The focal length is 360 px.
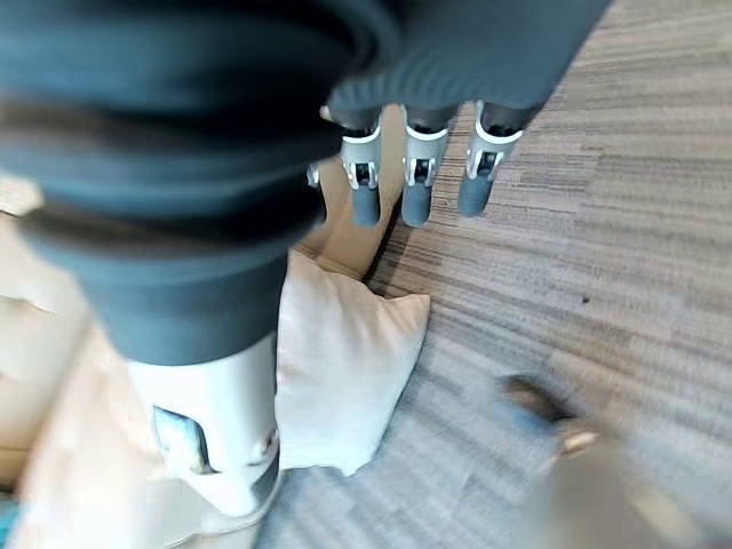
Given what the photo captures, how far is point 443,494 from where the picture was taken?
646 mm

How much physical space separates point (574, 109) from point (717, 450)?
1.897 feet

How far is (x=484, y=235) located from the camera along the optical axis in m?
0.716

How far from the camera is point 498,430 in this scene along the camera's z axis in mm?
616

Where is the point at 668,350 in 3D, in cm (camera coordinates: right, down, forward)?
(44.6, 8.3, 50.6)

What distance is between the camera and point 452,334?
706mm

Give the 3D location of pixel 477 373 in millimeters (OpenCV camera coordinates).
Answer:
(233, 150, 659)

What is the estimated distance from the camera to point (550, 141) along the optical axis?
677 millimetres

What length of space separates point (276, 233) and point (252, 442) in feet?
0.168

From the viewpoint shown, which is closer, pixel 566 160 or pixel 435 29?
pixel 435 29

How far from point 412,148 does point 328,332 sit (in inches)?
17.93

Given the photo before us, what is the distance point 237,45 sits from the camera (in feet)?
0.142

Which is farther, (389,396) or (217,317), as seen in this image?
(389,396)

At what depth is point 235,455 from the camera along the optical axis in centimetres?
8.4

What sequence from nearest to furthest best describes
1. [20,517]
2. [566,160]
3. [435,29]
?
[435,29], [566,160], [20,517]

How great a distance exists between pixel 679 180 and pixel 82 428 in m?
1.143

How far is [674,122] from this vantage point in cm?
56.0

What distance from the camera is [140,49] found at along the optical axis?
39mm

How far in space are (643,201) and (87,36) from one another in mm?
726

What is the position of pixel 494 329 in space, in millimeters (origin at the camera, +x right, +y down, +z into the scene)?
(264, 70, 659)

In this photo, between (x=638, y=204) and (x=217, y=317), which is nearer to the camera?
(x=217, y=317)

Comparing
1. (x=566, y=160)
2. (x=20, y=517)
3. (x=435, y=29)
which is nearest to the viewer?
(x=435, y=29)

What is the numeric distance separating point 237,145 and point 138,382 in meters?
0.055
